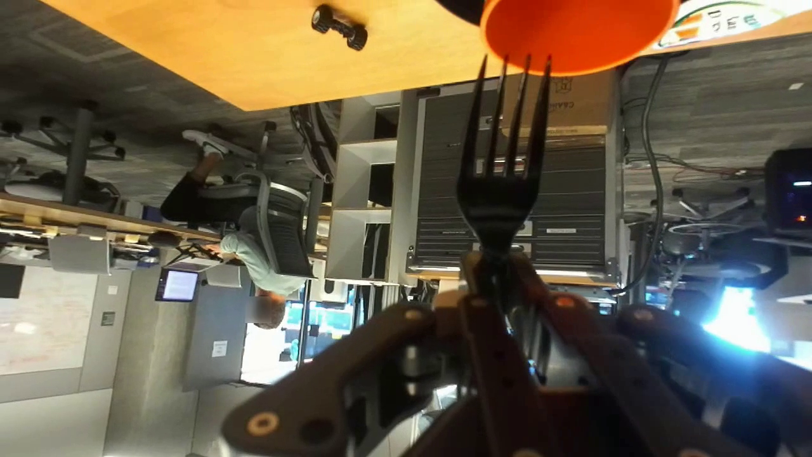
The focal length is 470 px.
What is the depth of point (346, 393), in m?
0.09
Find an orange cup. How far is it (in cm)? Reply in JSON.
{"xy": [593, 33], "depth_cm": 21.8}
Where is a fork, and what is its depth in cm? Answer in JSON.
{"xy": [497, 195], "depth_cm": 15.8}
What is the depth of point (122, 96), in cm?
223.4
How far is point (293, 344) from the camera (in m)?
5.56
